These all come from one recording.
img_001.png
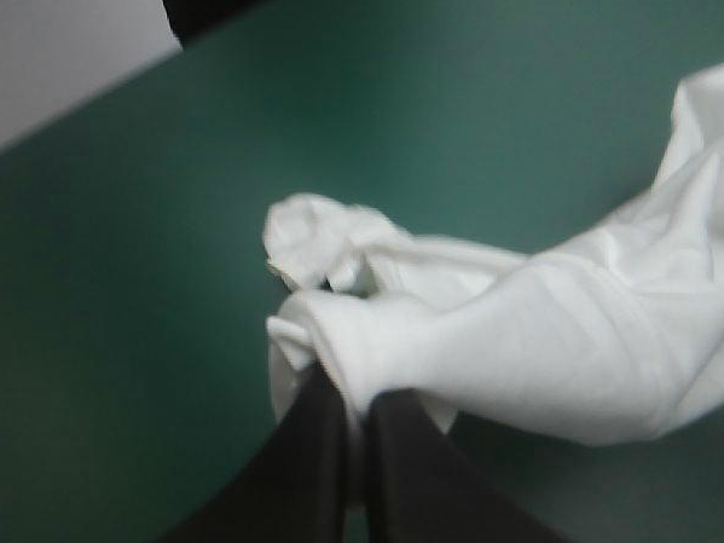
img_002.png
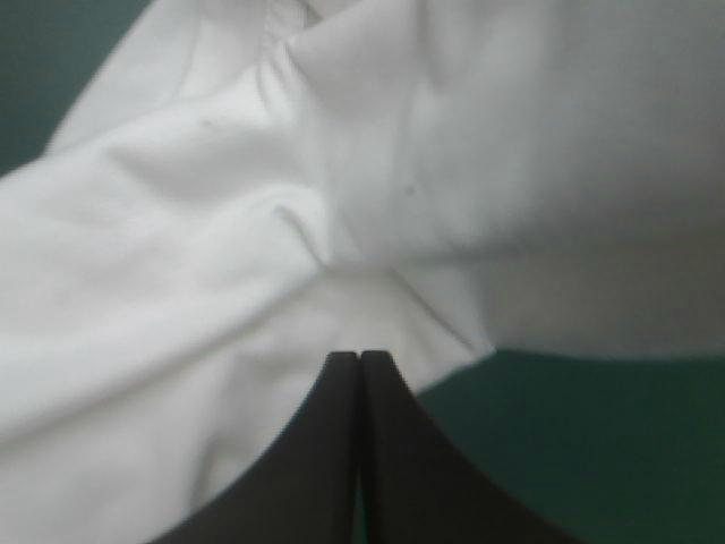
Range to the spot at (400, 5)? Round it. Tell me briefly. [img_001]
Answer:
Looks like 60 cm.
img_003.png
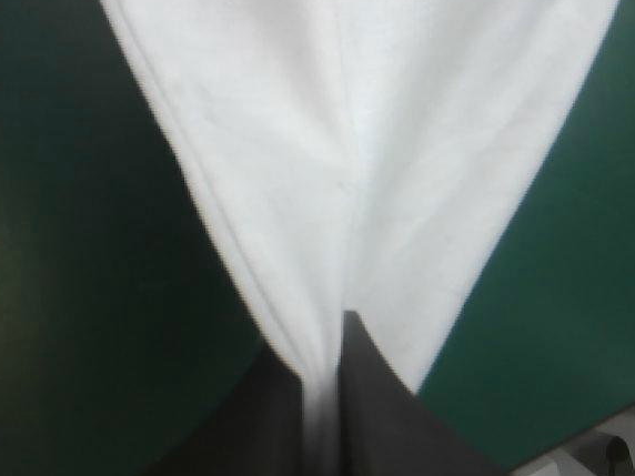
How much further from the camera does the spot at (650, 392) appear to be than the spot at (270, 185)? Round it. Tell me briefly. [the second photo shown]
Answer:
By about 3 cm.
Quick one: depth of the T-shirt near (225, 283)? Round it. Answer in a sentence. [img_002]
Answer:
Its depth is about 18 cm.
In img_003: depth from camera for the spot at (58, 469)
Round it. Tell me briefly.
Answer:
Close to 18 cm.
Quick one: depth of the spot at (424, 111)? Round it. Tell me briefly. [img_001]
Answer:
Somewhere near 55 cm.
